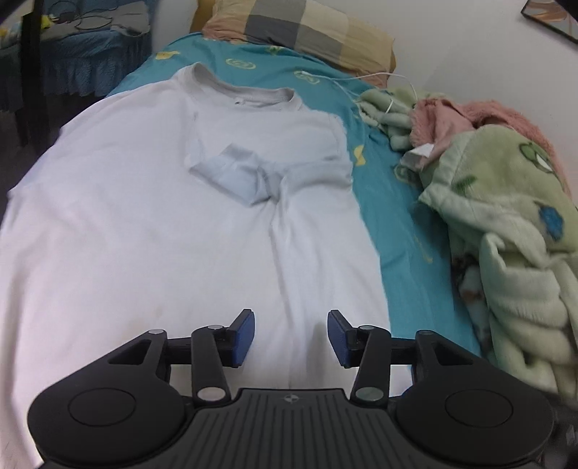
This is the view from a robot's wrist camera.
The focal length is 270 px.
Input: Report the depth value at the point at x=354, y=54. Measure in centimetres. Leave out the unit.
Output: 78.2
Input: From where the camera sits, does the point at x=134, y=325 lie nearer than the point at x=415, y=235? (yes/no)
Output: Yes.
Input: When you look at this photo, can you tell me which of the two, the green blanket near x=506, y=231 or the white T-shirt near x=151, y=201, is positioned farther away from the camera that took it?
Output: green blanket
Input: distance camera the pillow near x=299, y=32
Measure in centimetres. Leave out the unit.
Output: 69.9
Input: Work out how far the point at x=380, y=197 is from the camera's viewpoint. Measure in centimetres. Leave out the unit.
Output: 44.3
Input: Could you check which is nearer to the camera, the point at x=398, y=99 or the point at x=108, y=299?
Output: point at x=108, y=299
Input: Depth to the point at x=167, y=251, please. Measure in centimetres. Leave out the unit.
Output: 20.2
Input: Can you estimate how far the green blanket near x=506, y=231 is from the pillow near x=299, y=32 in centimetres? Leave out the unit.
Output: 87.6
